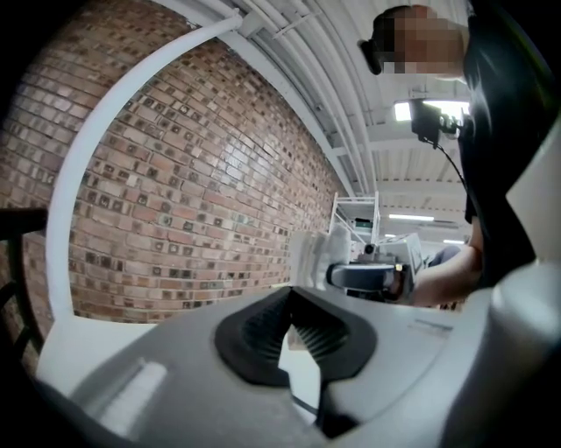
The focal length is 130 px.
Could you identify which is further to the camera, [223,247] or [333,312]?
[223,247]

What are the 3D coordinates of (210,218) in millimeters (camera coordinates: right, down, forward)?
(-380, -22, 650)

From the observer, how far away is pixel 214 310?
2.62 inches

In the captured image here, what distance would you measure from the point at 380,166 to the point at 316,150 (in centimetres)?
182.2

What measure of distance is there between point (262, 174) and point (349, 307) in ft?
3.133

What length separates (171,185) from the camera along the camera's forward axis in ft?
1.604

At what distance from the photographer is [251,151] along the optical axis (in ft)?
2.679

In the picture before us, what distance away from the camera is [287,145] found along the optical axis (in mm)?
1117

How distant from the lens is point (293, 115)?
1149mm

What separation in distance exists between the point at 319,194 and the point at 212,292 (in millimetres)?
1541

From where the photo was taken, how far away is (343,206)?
2.028 metres

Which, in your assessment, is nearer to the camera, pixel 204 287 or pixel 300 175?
pixel 204 287

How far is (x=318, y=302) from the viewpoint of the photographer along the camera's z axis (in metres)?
0.077

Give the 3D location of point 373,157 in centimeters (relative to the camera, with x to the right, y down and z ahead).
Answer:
(180.5, -129.8, 215.2)

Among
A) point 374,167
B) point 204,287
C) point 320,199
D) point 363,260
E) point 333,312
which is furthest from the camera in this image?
point 374,167

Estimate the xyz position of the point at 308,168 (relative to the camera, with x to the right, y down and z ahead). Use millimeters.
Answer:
(302, -619, 1431)

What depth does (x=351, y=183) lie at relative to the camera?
3114mm

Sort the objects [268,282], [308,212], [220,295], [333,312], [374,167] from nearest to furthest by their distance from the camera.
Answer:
[333,312] < [220,295] < [268,282] < [308,212] < [374,167]

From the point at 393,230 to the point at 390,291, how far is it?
509.6cm

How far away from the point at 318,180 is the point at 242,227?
4.056 feet

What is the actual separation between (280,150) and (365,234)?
1493 mm

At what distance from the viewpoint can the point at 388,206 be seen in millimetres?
3431

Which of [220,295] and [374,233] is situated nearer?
[220,295]
